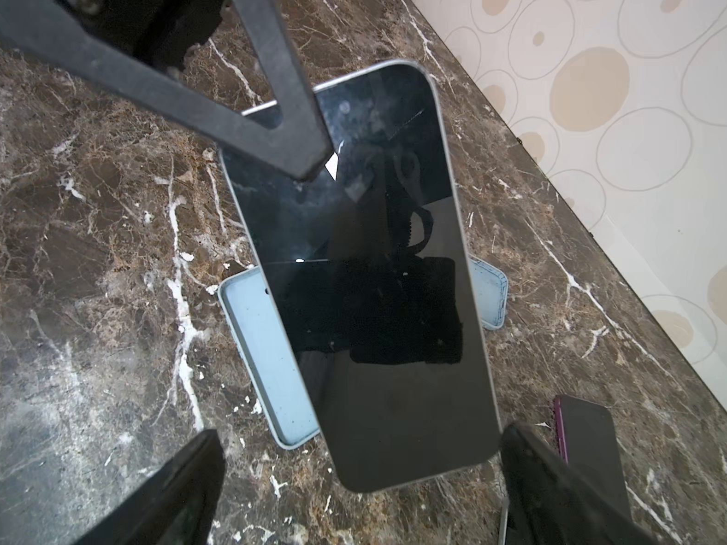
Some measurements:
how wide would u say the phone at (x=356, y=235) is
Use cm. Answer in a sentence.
Measured across, the phone at (x=356, y=235) comes to 6.9 cm.

